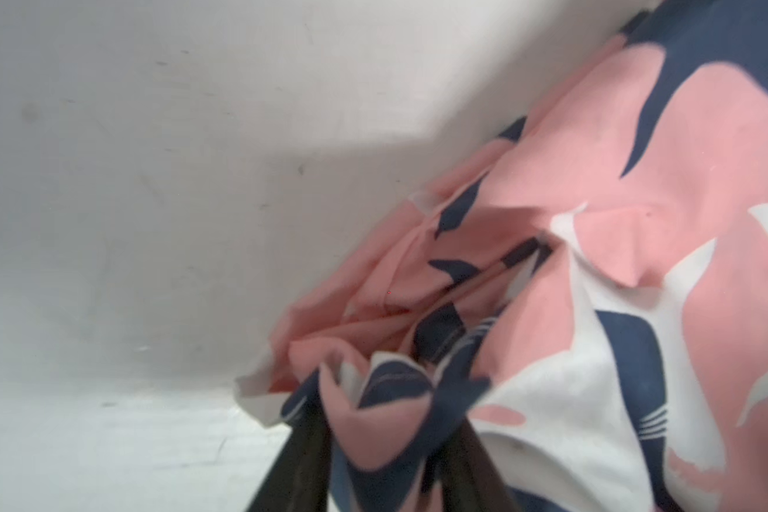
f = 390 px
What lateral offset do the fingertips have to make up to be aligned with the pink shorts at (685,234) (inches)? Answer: 3.9 in right
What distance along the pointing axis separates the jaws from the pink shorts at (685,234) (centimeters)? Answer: around 5.2 cm
